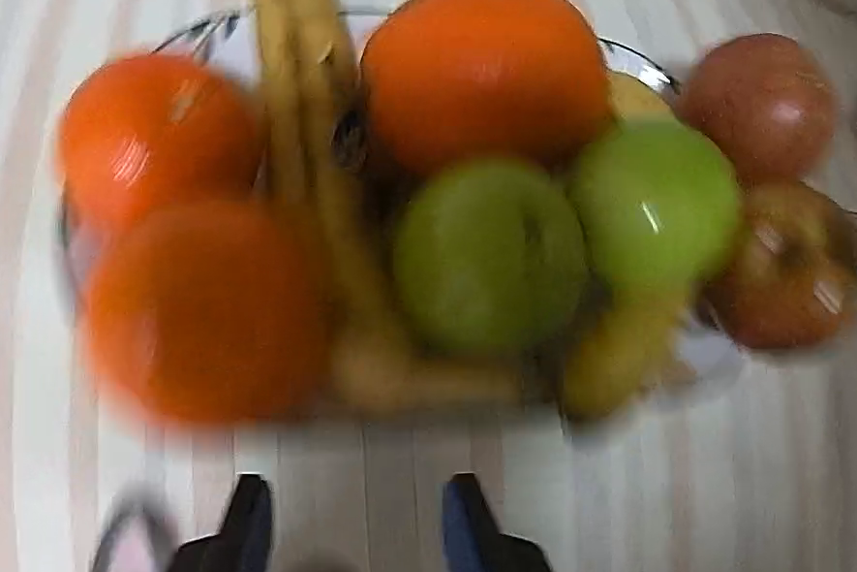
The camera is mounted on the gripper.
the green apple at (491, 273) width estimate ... 53 mm
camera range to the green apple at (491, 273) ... 148 mm
